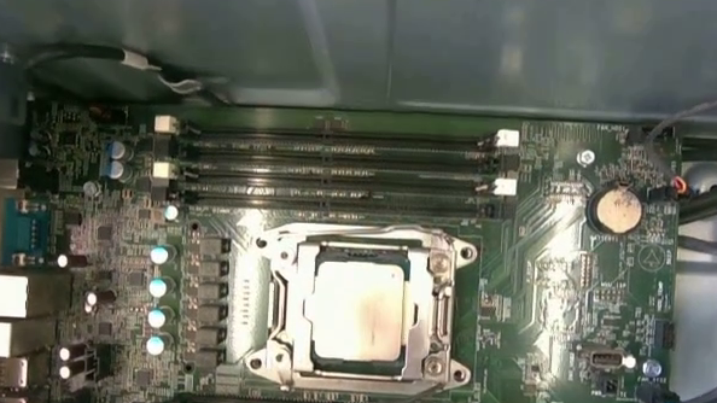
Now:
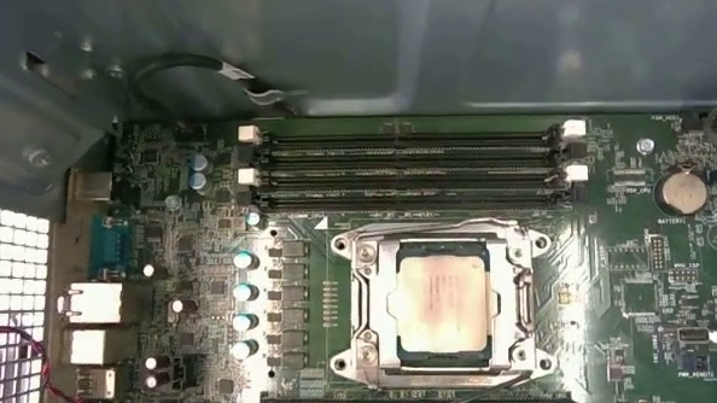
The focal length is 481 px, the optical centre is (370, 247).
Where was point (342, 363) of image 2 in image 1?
[258, 362]
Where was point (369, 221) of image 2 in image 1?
[293, 220]
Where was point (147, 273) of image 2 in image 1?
[62, 264]
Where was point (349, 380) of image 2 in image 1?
[264, 379]
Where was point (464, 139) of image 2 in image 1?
[395, 139]
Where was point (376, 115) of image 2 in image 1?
[306, 107]
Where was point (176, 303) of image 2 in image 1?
[91, 295]
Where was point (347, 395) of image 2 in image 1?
[261, 393]
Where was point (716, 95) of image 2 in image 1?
[664, 110]
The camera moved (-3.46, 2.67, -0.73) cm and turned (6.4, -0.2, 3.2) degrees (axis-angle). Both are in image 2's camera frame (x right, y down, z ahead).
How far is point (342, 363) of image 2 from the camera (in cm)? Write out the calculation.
Match in image 1: (258, 362)
Lens distortion: small
Corrected for the turn = (258, 362) rotated by (-6.4, 0.2, -3.2) degrees = (264, 427)
Parallax in x = 264 − 342 = -78 px
Pixels from centre = 264 − 370 = -106 px
Depth = (focal length × move right − pixels from centre × move ahead) ÷ parallax = (481 × (-3.46) − (-106) × (-0.73)) ÷ (-78) = (-1664.26 − 77.38) ÷ (-78) = -1741.64 ÷ (-78) = 22.3 cm
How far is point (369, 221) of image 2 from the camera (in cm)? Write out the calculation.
Match in image 1: (293, 220)
Lens distortion: small
Corrected for the turn = (293, 220) rotated by (-6.4, 0.2, -3.2) degrees = (295, 278)
Parallax in x = 295 − 369 = -74 px
Pixels from centre = 295 − 370 = -75 px
Depth = (focal length × move right − pixels from centre × move ahead) ÷ parallax = (481 × (-3.46) − (-75) × (-0.73)) ÷ (-74) = (-1664.26 − 54.75) ÷ (-74) = -1719.01 ÷ (-74) = 23.2 cm
